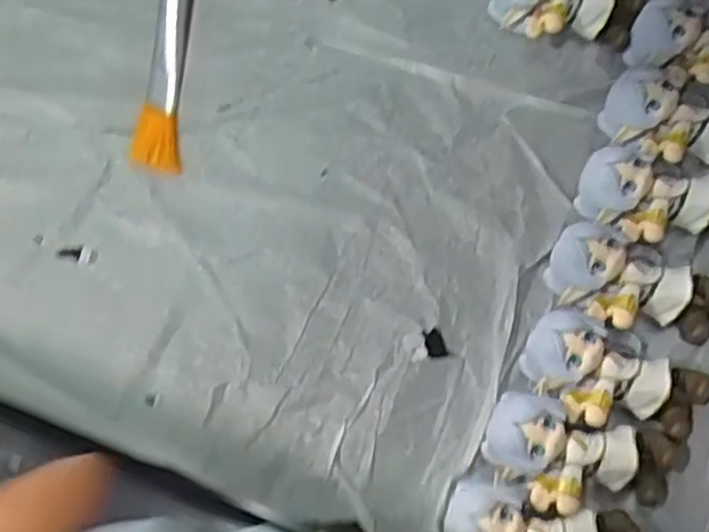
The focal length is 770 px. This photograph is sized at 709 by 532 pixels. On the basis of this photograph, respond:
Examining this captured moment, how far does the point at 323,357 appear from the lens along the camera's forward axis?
30.0 centimetres

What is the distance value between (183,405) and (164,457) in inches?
0.86

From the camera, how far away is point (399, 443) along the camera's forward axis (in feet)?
0.938

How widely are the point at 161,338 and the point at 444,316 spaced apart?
0.370ft

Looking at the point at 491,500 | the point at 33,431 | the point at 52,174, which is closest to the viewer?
the point at 491,500

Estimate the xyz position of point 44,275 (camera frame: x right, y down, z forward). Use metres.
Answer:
(-0.127, 0.004, 0.313)

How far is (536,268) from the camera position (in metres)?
0.312

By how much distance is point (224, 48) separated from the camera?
0.345 m

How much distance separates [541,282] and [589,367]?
0.048 meters

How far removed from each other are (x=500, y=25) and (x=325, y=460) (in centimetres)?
20.4

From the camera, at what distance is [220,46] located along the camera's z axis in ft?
1.131

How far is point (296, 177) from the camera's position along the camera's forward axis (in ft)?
1.078

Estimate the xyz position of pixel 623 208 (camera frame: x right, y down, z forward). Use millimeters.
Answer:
(104, -22, 301)

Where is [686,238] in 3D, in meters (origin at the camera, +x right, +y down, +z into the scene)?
(0.132, -0.011, 0.311)

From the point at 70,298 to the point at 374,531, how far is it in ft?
0.496

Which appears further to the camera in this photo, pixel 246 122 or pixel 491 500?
pixel 246 122

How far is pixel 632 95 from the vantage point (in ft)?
1.026

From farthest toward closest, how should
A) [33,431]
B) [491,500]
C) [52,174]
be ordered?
[52,174], [33,431], [491,500]

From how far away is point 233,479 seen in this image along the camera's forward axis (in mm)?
279

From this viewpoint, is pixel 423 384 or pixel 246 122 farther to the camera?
pixel 246 122

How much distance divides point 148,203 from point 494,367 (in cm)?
15.7

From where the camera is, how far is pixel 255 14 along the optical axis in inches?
13.67
